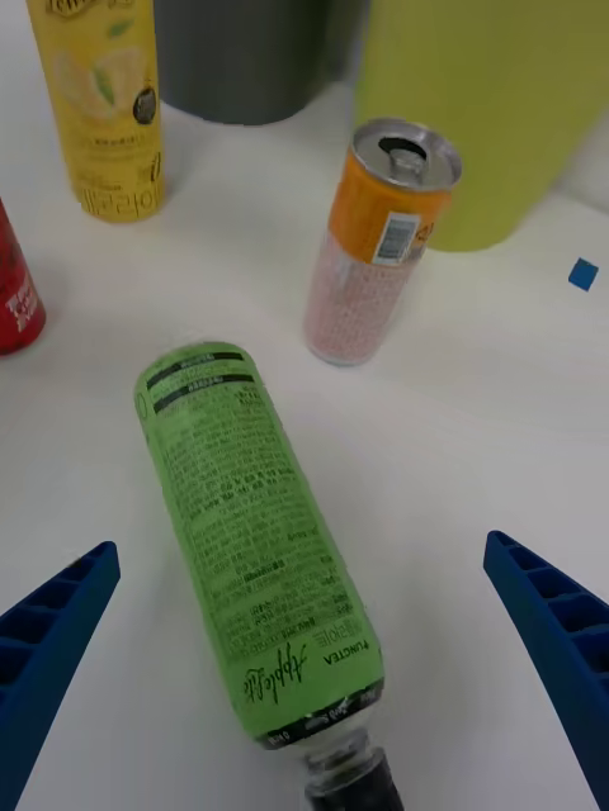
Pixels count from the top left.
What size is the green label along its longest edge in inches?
approx. 6.3 inches

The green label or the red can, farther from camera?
the red can

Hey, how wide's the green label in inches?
approx. 2.2 inches

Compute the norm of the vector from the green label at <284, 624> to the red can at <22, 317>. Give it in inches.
approx. 8.3 inches

